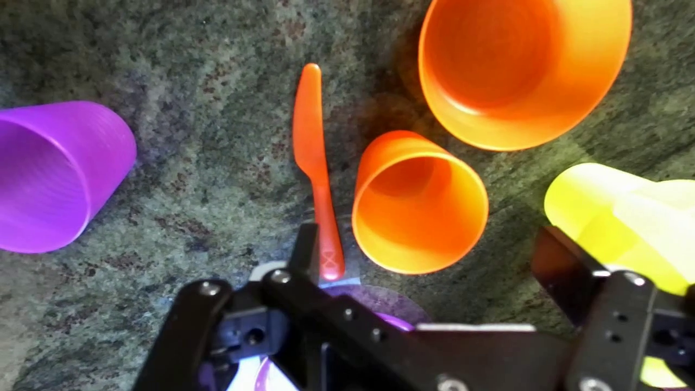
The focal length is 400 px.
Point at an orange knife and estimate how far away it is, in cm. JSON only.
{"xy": [321, 162], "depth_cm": 29.2}
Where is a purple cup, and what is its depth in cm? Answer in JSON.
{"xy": [59, 174], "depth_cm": 27.0}
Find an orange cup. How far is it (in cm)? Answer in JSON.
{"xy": [421, 212], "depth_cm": 28.9}
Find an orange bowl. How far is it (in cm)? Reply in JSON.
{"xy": [521, 59], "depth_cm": 26.9}
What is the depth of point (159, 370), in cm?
8.0
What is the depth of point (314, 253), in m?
0.135
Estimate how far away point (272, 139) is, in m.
0.286
